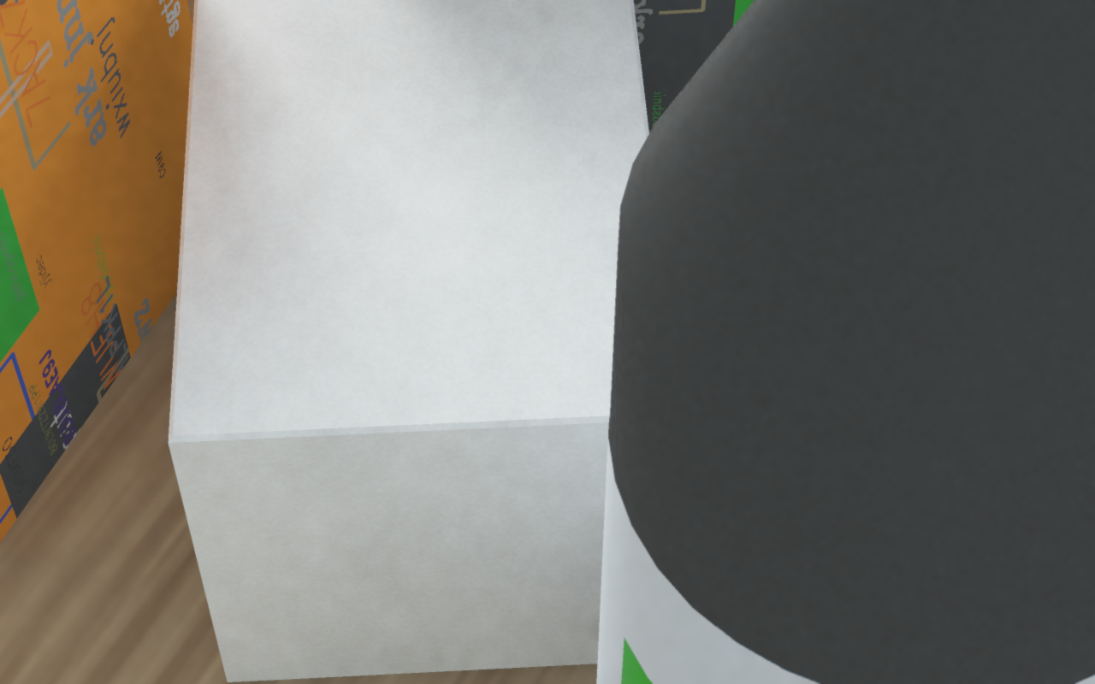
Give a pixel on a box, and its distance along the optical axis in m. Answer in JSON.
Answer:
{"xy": [401, 327], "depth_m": 0.357}

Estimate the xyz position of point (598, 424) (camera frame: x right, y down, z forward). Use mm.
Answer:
(8, 13, 347)

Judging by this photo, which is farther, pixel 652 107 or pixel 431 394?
pixel 652 107

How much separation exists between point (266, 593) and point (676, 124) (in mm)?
181

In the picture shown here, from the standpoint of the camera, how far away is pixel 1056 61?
187 mm

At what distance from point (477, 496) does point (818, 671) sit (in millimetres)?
129

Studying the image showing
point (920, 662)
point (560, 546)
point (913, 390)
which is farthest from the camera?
point (560, 546)

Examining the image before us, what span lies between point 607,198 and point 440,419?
0.055 metres

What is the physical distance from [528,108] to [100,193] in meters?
0.091

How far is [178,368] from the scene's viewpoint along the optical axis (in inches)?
13.85

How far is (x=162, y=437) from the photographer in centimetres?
44.4

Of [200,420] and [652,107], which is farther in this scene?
[652,107]

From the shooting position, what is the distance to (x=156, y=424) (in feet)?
1.464

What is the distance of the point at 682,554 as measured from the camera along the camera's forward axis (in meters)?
0.243

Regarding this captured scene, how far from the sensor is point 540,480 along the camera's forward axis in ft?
1.178

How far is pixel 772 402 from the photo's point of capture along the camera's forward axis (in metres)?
0.213

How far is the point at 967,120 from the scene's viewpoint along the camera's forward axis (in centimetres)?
19.1

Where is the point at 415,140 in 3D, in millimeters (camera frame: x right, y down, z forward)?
(-24, -36, 383)
